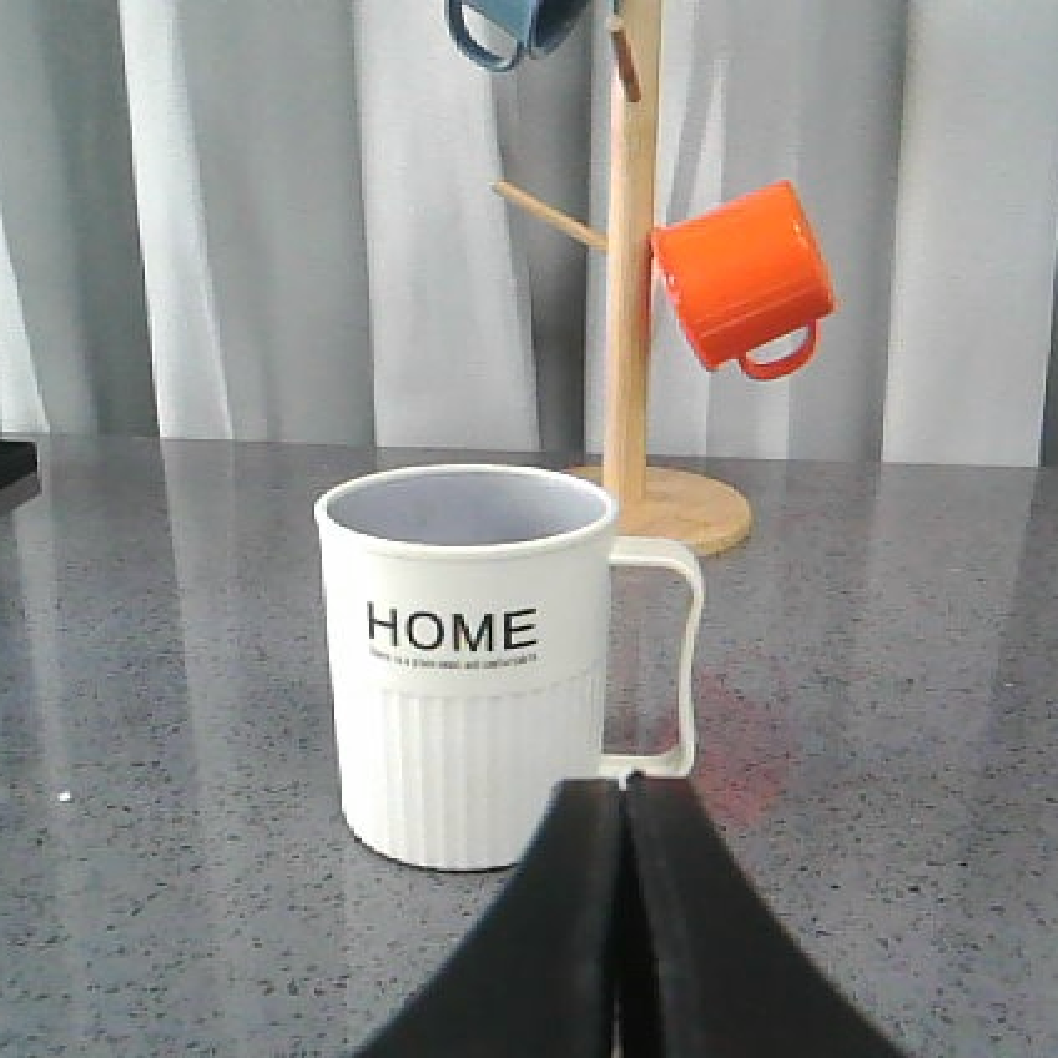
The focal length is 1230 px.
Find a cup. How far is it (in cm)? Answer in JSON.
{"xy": [744, 273], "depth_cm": 55.6}
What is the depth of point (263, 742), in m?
0.404
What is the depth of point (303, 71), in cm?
72.0
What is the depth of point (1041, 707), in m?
0.441
